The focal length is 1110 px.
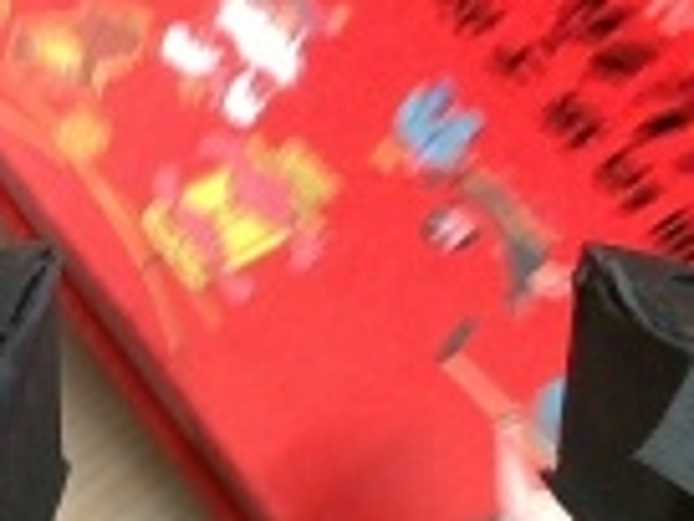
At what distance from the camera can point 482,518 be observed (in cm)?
12.2

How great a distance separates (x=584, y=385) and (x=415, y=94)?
64 mm

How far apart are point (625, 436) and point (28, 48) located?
3.36 inches

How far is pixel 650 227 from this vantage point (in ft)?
0.504

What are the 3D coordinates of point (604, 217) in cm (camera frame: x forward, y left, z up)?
(15.2, -3.4, 0.6)

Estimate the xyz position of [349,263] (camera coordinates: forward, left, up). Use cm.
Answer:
(13.4, 0.0, 0.0)

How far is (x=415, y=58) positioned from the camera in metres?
0.155

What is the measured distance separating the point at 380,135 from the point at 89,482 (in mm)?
58

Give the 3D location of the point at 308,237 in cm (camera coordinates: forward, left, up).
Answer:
(13.4, 0.5, 0.3)

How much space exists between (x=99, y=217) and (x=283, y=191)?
23mm

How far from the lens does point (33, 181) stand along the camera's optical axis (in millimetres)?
126

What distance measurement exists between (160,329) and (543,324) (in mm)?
48

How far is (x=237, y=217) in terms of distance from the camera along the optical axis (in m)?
0.132

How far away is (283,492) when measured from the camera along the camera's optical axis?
116 millimetres

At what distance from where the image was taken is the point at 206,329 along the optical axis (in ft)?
0.404

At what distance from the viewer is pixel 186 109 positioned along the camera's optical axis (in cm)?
13.8

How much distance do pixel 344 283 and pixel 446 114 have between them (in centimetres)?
3.3

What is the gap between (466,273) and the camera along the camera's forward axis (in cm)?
13.9
